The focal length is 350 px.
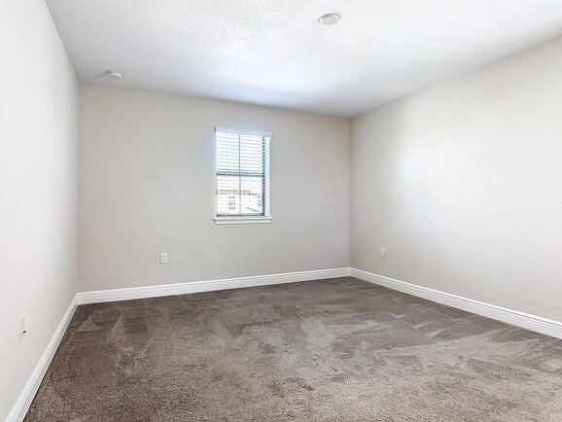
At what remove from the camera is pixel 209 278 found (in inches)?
173

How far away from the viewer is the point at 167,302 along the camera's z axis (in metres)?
3.83

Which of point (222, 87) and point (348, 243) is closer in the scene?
point (222, 87)

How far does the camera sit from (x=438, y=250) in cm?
380

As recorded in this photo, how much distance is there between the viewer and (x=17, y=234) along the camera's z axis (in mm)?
1729

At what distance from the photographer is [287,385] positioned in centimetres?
204

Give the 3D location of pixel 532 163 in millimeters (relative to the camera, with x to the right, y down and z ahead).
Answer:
(2130, -400, 2885)

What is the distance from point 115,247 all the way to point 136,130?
136cm

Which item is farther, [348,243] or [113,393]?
[348,243]

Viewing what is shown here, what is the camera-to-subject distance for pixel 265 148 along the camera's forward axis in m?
4.75

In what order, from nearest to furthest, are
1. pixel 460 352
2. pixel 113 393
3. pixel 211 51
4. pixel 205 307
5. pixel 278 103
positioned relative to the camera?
pixel 113 393 → pixel 460 352 → pixel 211 51 → pixel 205 307 → pixel 278 103

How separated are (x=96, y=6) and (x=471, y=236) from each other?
3716 mm

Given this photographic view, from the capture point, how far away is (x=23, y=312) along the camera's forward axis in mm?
1822

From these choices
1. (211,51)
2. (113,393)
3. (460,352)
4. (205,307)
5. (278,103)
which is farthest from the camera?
(278,103)

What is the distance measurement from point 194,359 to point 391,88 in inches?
135

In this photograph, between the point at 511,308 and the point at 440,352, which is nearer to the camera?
the point at 440,352

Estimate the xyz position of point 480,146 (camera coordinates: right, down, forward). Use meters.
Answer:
(1.95, -0.63, 3.32)

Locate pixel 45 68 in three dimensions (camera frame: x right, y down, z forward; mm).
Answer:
(-1546, -936, 2289)

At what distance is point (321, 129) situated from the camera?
507 cm

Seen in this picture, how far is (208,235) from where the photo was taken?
14.4 ft

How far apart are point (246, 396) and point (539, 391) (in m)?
1.64

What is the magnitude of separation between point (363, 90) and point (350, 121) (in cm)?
126

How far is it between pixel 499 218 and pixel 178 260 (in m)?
3.47
